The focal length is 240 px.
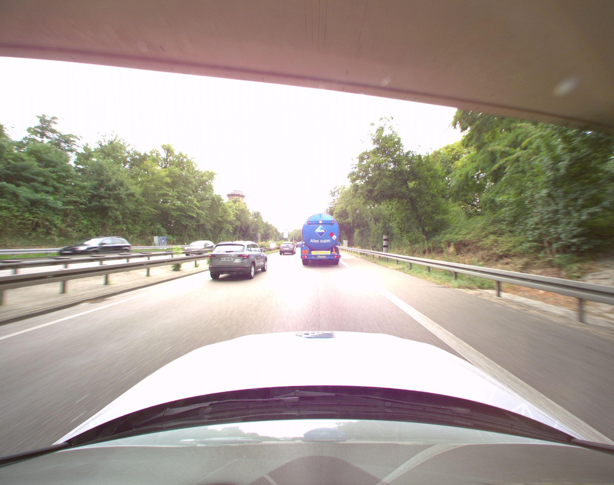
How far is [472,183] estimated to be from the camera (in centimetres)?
1576

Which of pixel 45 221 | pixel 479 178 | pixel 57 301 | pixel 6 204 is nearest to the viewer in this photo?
pixel 57 301

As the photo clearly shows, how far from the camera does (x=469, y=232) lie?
14.2 m

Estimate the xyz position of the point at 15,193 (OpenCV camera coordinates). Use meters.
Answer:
(-23.99, -3.96, 20.04)

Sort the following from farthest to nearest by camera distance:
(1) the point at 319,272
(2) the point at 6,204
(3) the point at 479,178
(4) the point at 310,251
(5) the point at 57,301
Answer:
(2) the point at 6,204 > (3) the point at 479,178 > (4) the point at 310,251 > (1) the point at 319,272 > (5) the point at 57,301

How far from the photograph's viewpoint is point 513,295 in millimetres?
7165

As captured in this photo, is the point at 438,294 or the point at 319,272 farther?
the point at 319,272

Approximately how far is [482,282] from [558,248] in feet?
11.1

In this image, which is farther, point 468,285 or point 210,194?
point 210,194

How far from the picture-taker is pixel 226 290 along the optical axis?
309 inches

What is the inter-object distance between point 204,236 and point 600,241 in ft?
184

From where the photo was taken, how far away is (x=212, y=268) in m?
8.48

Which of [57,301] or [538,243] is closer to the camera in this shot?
[57,301]

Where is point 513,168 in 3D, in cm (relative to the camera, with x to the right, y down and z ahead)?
(911, -320, 1028)

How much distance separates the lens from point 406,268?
12.5 metres

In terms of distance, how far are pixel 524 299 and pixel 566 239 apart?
3784 millimetres

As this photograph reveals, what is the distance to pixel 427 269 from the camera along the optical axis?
39.6ft

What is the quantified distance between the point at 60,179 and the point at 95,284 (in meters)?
24.6

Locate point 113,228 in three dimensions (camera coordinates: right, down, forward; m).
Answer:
(-23.26, -1.63, 29.03)

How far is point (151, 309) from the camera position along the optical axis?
18.4 feet

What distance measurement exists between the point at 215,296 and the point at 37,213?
25.4 meters

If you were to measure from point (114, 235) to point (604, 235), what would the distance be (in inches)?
1634

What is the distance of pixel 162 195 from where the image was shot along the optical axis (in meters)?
41.4
